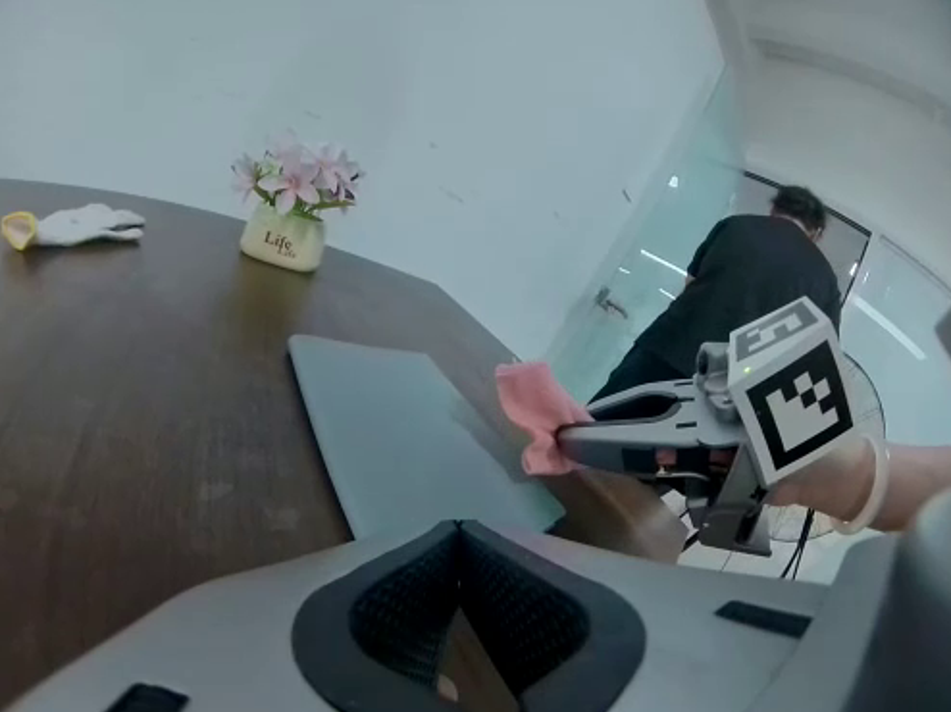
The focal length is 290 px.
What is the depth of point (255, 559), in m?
0.103
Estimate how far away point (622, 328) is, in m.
1.376
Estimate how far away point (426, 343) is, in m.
0.406
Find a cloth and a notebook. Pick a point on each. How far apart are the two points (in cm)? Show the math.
Cloth: at (534, 416), depth: about 21.9 cm
Notebook: at (403, 435), depth: about 20.7 cm
Gap in the image plane: about 9.9 cm
Depth gap = 21.9 - 20.7 = 1.2 cm
Straight-line distance = sqrt(gap in the image plane^2 + depth gap^2) = sqrt(9.9^2 + 1.2^2) = 10.0 cm
